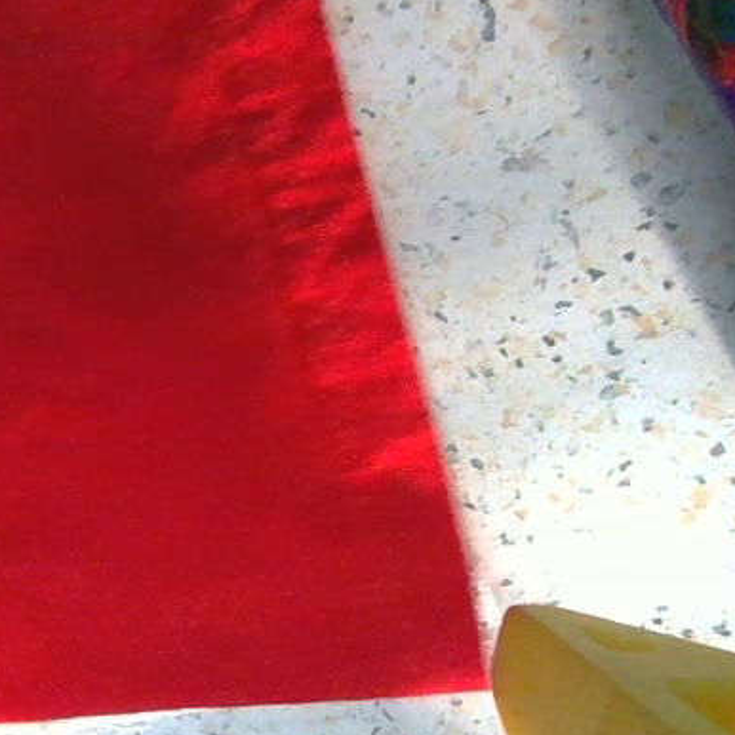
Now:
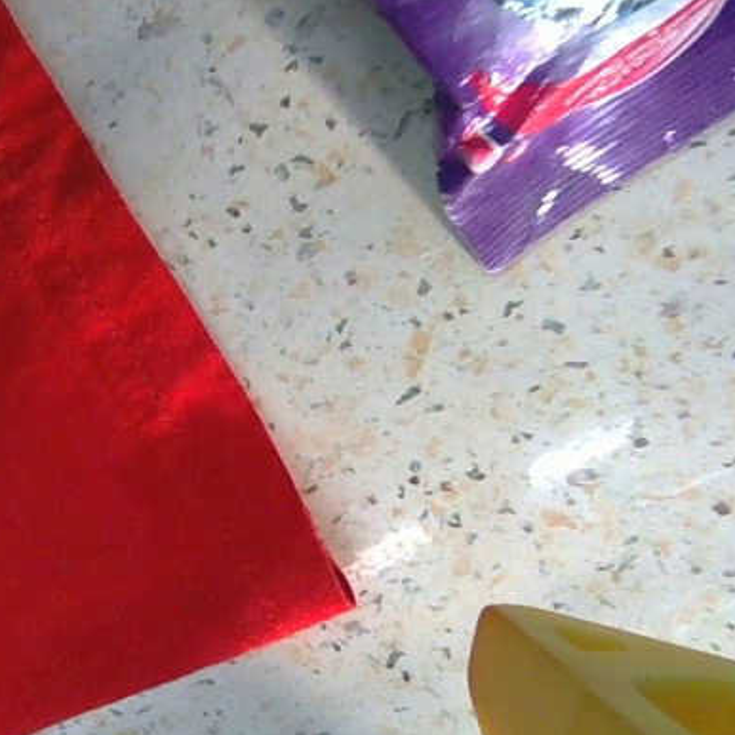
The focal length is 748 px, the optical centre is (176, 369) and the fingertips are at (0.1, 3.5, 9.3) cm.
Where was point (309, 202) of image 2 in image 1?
[625, 349]
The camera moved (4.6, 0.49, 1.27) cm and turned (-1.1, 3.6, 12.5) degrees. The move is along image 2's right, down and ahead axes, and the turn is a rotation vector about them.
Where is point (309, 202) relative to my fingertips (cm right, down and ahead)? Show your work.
Same point in image 1: (625, 349)
Lens distortion: small
Without the rotation = (625, 349) rotated by (1.1, -3.6, -12.5) degrees = (549, 247)
Shift in x = 549 - 309 = 240 px
Pixels from centre = 549 - 176 = 373 px
Depth = (focal length · move right - pixels from centre · move ahead) / shift = (748 · 4.6 - 373 · 1.27) / 240 = (3440.8 - 473.71) / 240 = 2967.09 / 240 = 12.4 cm
Right of the camera = (x - centre x) · depth / focal length = (309 - 176) · 12.4 / 748 = 2.2 cm
Down from the camera = (y - centre y) · depth / focal length = (202 - 369) · 12.4 / 748 = -2.8 cm
From the fingertips = (right, down, depth) - fingertips = (2.2, -2.8, 12.4) - (0.1, 3.5, 9.3) = (2.1, -6.3, 3.1) cm
Between the fingers? no
